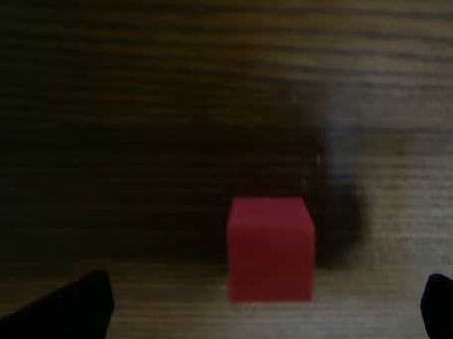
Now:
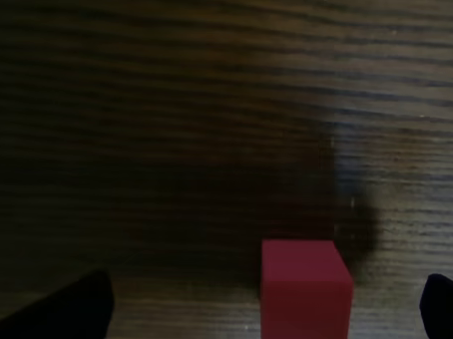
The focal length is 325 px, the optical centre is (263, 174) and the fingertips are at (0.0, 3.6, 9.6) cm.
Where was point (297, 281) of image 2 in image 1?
[260, 228]
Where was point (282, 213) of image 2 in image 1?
[251, 172]
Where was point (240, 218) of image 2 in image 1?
[211, 179]
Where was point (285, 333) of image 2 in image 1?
[253, 279]
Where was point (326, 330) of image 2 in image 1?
[292, 277]
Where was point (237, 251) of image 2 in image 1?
[211, 211]
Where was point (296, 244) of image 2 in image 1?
[266, 202]
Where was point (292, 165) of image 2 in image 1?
[257, 123]
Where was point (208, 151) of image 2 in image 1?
[174, 113]
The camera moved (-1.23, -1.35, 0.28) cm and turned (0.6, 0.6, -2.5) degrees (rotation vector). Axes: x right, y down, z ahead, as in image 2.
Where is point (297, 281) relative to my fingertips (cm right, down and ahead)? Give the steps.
In image 1: (260, 228)
Lens distortion: small
Without the rotation = (260, 228) rotated by (-0.6, -0.6, 2.5) degrees = (254, 231)
Parallax in y = 231 − 281 = -50 px
Pixels from centre = 231 − 174 = 57 px
Depth = (focal length × move down − pixels from centre × move ahead) / parallax = (325 × (-1.35) − 57 × 0.28) / (-50) = (-438.75 − 15.96) / (-50) = -454.71 / (-50) = 9.1 cm
Right of the camera = (x − centre x) × depth / focal length = (297 − 263) × 9.1 / 325 = 1.0 cm
Down from the camera = (y − centre y) × depth / focal length = (281 − 174) × 9.1 / 325 = 3.0 cm
Offset = (right, down, depth) − fingertips = (1.0, 3.0, 9.1) − (0.0, 3.6, 9.6) = (1.0, -0.6, -0.5) cm
Is that point where the fingertips would close? yes
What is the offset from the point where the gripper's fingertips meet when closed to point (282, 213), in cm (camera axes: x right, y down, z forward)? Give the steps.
In image 1: (251, 172)
Lens distortion: small
Without the rotation = (251, 172) rotated by (-0.6, -0.6, 2.5) degrees = (248, 175)
Parallax in y = 175 − 213 = -38 px
Pixels from centre = 175 − 174 = 1 px
Depth = (focal length × move down − pixels from centre × move ahead) / parallax = (325 × (-1.35) − 1 × 0.28) / (-38) = (-438.75 − 0.28) / (-38) = -439.03 / (-38) = 11.6 cm
Right of the camera = (x − centre x) × depth / focal length = (282 − 263) × 11.6 / 325 = 0.7 cm
Down from the camera = (y − centre y) × depth / focal length = (213 − 174) × 11.6 / 325 = 1.4 cm
Offset = (right, down, depth) − fingertips = (0.7, 1.4, 11.6) − (0.0, 3.6, 9.6) = (0.7, -2.2, 2.0) cm
Is that point where the fingertips would close? no
